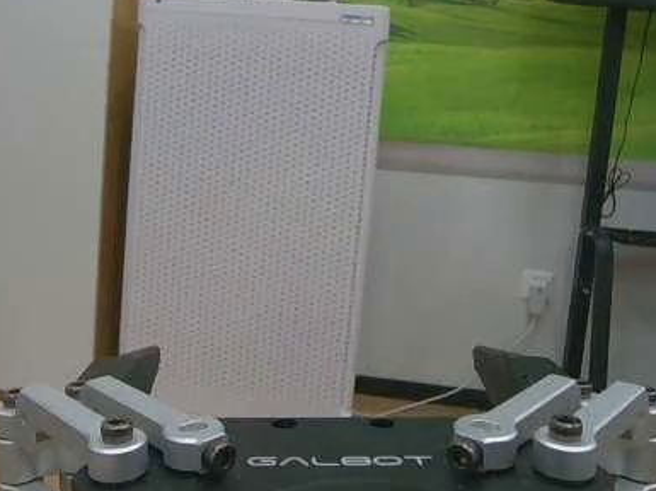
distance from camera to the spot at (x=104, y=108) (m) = 1.5
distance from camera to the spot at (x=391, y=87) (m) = 1.9
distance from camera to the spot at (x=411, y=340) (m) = 2.0
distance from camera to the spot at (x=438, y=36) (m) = 1.9
